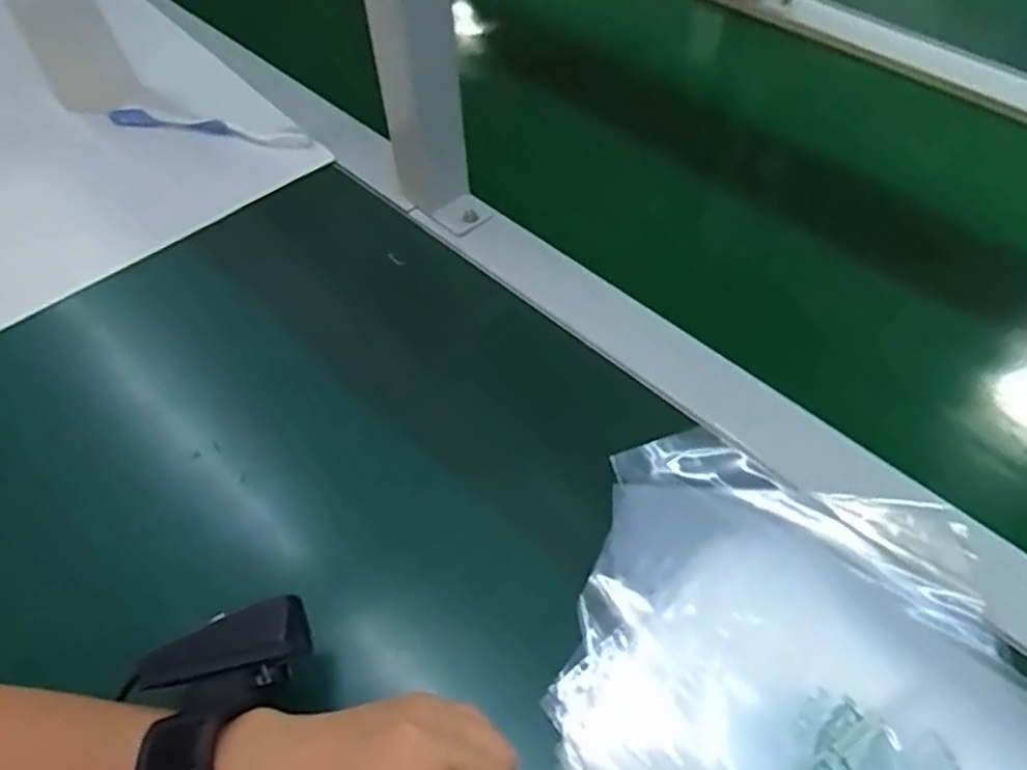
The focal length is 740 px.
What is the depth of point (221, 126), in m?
0.643
